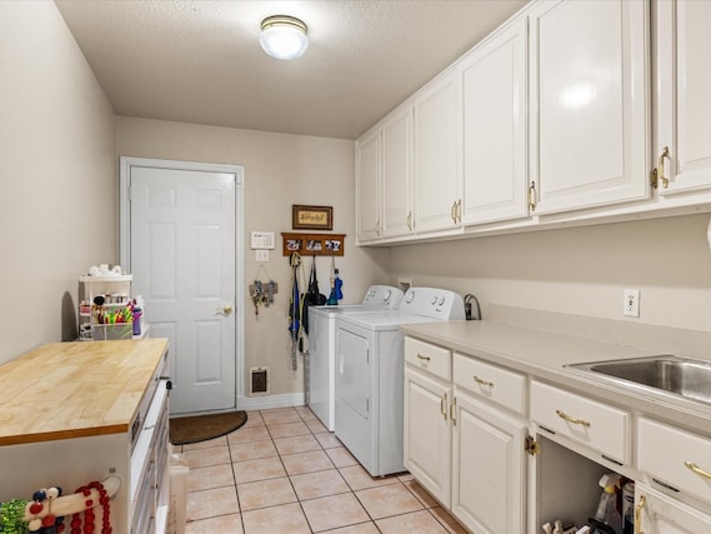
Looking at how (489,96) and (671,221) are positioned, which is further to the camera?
(489,96)

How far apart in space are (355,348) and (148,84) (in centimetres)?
215

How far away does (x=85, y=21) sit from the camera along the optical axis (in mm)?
2159

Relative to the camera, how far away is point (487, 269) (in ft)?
9.04

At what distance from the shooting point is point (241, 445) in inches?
122

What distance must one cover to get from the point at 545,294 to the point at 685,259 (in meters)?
0.73

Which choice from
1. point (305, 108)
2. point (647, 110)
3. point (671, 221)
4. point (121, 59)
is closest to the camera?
point (647, 110)

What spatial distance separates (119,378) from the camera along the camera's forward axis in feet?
4.13

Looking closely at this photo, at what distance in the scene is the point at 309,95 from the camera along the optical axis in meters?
3.03

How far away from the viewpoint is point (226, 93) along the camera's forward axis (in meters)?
3.00

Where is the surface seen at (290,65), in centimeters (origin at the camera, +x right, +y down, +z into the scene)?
(-38, -117, 258)

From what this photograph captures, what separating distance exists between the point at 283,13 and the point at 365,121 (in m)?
1.60

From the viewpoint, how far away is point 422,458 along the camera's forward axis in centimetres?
227

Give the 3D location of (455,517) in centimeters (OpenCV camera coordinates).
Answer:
(46, 115, 203)

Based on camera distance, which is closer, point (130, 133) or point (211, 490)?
point (211, 490)

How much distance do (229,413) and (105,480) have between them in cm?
300

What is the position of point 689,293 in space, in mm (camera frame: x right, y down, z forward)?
(1236, 97, 1611)

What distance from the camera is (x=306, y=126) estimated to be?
3.73m

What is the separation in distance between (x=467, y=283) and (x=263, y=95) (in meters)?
1.88

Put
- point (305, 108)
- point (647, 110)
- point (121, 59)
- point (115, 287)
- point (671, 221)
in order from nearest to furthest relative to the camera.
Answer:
point (647, 110) → point (671, 221) → point (115, 287) → point (121, 59) → point (305, 108)

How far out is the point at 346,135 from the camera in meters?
3.99

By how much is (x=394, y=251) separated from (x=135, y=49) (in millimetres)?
2529

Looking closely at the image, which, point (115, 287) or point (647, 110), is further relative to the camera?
point (115, 287)
